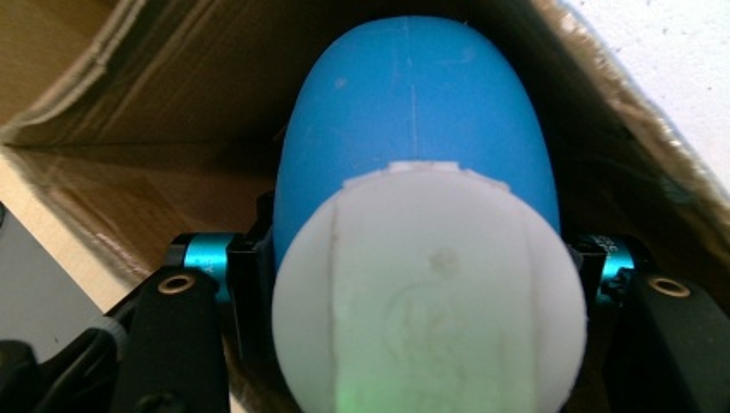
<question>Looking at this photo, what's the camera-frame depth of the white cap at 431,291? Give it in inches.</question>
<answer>2.2</answer>
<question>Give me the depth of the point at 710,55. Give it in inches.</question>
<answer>7.9</answer>
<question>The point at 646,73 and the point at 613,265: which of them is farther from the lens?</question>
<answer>point at 646,73</answer>
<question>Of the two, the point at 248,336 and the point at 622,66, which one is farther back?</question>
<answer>point at 622,66</answer>
